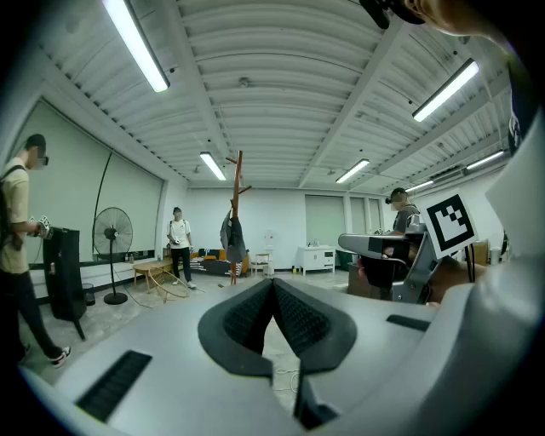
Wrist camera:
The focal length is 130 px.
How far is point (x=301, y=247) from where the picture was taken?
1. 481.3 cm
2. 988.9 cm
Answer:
1
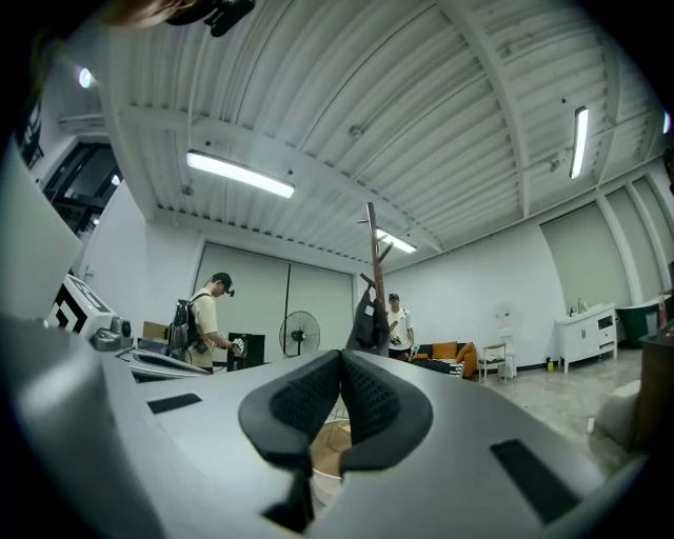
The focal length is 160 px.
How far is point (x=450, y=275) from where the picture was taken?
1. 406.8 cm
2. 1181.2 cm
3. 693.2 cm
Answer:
1
